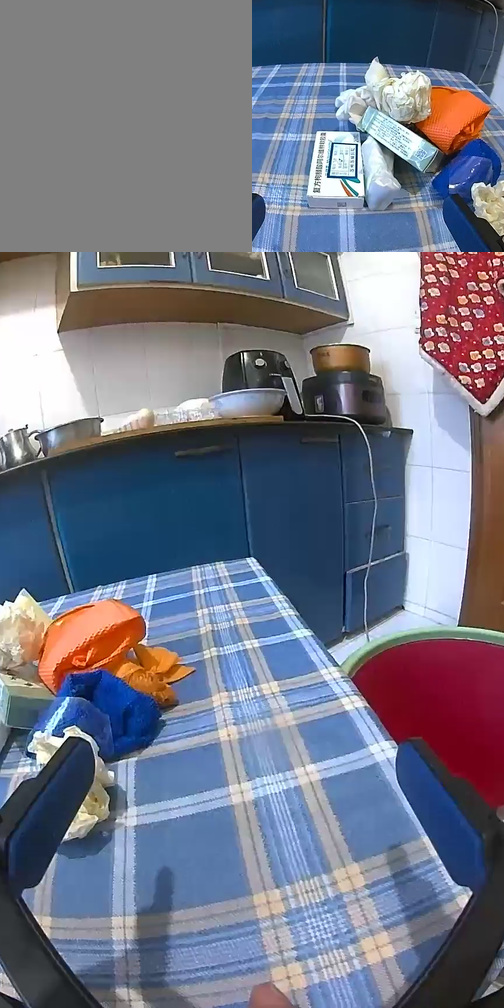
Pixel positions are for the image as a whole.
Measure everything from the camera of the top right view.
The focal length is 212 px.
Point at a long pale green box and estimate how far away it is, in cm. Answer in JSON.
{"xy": [399, 139], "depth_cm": 19.1}
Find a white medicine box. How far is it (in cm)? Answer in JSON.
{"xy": [336, 170], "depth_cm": 19.4}
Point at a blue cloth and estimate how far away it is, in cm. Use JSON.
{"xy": [470, 166], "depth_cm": 17.2}
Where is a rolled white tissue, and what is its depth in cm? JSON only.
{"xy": [379, 177], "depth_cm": 17.2}
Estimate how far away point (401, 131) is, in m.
0.191
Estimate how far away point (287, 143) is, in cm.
24.7
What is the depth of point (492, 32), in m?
0.945
